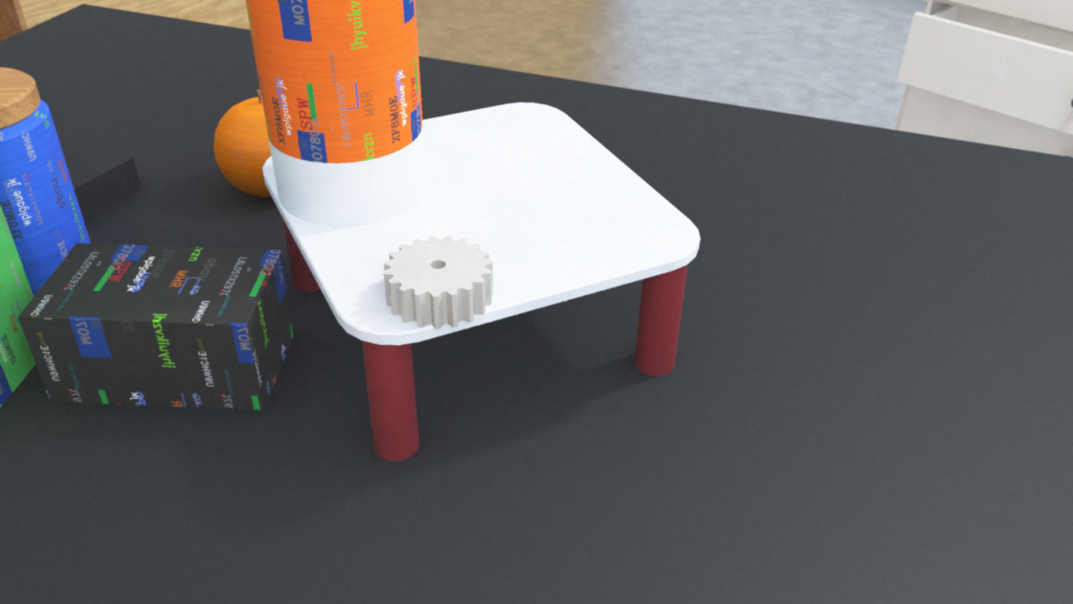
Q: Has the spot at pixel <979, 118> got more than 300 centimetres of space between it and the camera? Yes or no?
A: No.
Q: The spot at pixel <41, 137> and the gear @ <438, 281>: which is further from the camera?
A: spot at pixel <41, 137>
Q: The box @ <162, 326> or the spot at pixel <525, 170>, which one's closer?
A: box @ <162, 326>
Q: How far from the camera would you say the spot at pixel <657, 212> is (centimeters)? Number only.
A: 55.9
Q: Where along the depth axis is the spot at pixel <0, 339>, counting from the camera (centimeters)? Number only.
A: 54.6
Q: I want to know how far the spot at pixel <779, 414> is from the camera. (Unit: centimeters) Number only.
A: 55.8
